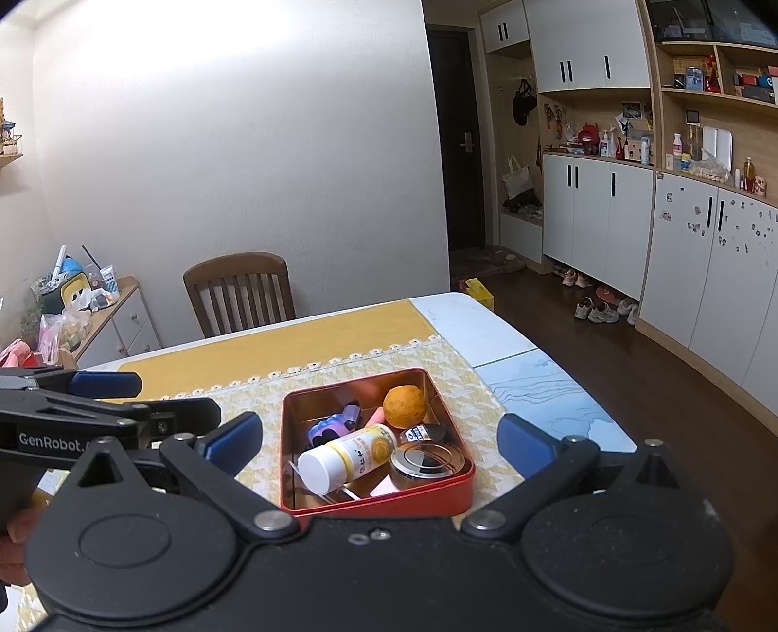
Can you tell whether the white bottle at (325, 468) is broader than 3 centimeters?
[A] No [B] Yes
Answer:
[B] Yes
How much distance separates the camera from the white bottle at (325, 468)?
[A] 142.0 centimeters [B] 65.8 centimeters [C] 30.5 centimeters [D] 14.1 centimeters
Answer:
[C] 30.5 centimeters
